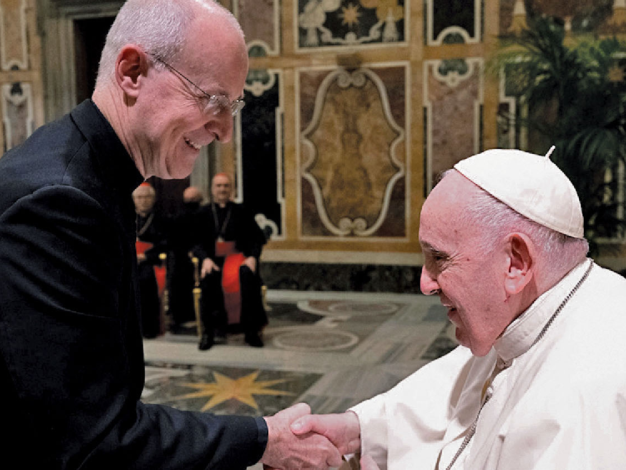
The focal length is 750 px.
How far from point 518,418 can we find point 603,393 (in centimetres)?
17

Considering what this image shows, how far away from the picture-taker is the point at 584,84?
5.81 meters

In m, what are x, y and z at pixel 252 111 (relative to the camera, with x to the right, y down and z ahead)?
(-0.71, -1.45, 8.81)

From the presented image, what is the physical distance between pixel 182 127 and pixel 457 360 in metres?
1.05

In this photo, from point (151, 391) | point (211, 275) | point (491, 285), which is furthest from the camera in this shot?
point (211, 275)

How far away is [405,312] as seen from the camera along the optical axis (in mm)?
7455

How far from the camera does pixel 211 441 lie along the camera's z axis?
161cm

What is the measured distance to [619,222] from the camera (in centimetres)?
583

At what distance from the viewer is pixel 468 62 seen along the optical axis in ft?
26.4

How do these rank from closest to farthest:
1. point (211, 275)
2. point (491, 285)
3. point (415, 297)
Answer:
point (491, 285), point (211, 275), point (415, 297)

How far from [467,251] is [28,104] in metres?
9.36

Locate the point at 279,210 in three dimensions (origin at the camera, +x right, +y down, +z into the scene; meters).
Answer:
(-0.39, -0.29, 8.84)

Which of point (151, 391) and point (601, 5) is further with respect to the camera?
point (601, 5)

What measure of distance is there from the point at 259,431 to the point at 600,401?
79 centimetres

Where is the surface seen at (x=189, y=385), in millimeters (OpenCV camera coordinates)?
(-857, 1044, 5248)

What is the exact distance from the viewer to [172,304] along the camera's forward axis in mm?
7090

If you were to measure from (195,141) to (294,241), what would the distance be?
23.3 ft

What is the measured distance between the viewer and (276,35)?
8680 mm

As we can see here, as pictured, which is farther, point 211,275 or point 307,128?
point 307,128

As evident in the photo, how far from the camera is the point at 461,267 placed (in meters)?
1.58

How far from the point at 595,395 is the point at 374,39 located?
7460 mm

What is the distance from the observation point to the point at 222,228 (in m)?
6.89

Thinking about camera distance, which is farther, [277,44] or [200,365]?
[277,44]
